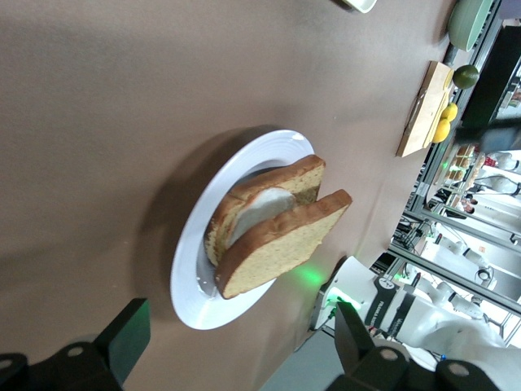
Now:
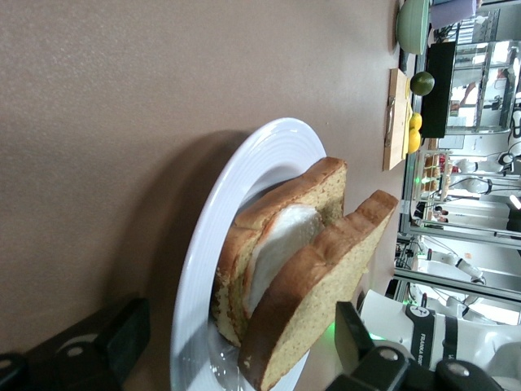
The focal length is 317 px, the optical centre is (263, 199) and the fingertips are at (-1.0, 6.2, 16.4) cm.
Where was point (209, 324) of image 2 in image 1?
[200, 251]
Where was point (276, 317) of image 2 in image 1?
[237, 256]
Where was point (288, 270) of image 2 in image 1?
[251, 231]
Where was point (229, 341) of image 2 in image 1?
[212, 264]
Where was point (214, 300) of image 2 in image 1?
[206, 237]
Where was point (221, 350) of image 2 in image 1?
[206, 268]
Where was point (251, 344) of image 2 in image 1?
[221, 268]
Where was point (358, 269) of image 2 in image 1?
[311, 240]
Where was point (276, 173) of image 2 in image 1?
[269, 163]
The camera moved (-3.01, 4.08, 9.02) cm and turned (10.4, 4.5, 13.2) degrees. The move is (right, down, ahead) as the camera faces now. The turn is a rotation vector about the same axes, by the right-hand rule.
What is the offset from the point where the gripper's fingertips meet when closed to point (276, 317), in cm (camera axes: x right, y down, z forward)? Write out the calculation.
Same point in image 1: (237, 256)
Lens distortion: small
Without the rotation = (237, 256) rotated by (-10.4, -4.5, -13.2) degrees = (231, 326)
Parallax in x = 231 - 276 = -45 px
Pixels from centre = 231 - 263 = -32 px
Depth = (focal length * move right - pixels from centre * move ahead) / parallax = (317 * (-3.01) - (-32) * 9.02) / (-45) = (-954.17 - (-288.64)) / (-45) = -665.53 / (-45) = 14.8 cm
Right of the camera = (x - centre x) * depth / focal length = (276 - 263) * 14.8 / 317 = 0.6 cm
Down from the camera = (y - centre y) * depth / focal length = (317 - 199) * 14.8 / 317 = 5.5 cm
From the fingertips = (right, down, depth) - fingertips = (0.6, 5.5, 14.8) - (-1.0, 6.2, 16.4) = (1.6, -0.7, -1.6) cm
Is that point where the fingertips would close? yes
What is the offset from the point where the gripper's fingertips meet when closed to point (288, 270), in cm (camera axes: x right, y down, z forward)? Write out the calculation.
Same point in image 1: (251, 231)
Lens distortion: small
Without the rotation = (251, 231) rotated by (-10.4, -4.5, -13.2) degrees = (240, 296)
Parallax in x = 240 - 288 = -48 px
Pixels from centre = 240 - 263 = -23 px
Depth = (focal length * move right - pixels from centre * move ahead) / parallax = (317 * (-3.01) - (-23) * 9.02) / (-48) = (-954.17 - (-207.46)) / (-48) = -746.71 / (-48) = 15.6 cm
Right of the camera = (x - centre x) * depth / focal length = (288 - 263) * 15.6 / 317 = 1.2 cm
Down from the camera = (y - centre y) * depth / focal length = (270 - 199) * 15.6 / 317 = 3.5 cm
From the fingertips = (right, down, depth) - fingertips = (1.2, 3.5, 15.6) - (-1.0, 6.2, 16.4) = (2.2, -2.7, -0.8) cm
Is that point where the fingertips would close? no
